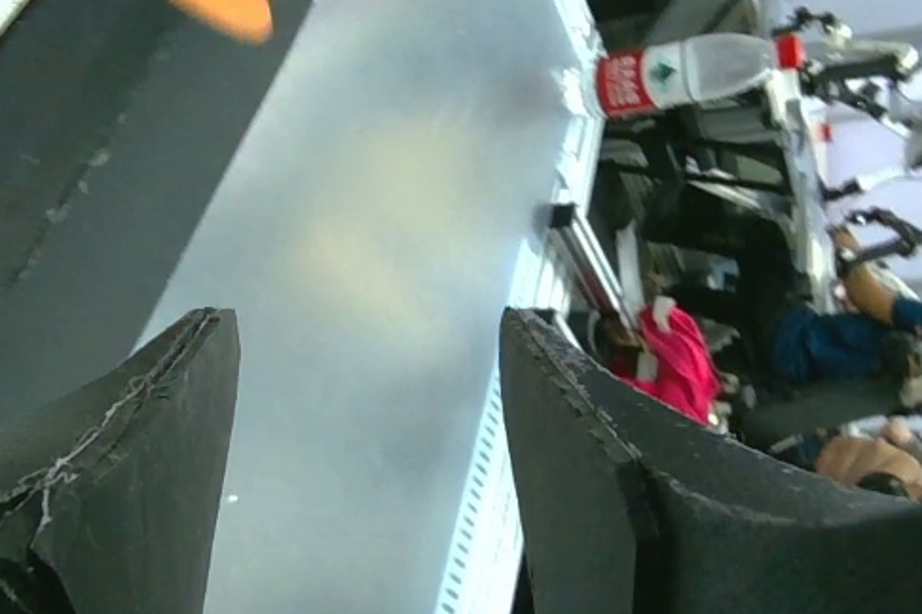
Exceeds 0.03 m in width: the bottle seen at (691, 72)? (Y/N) Y
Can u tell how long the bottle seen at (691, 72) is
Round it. 0.20 m
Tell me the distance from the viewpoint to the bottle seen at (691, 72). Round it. 0.83 m
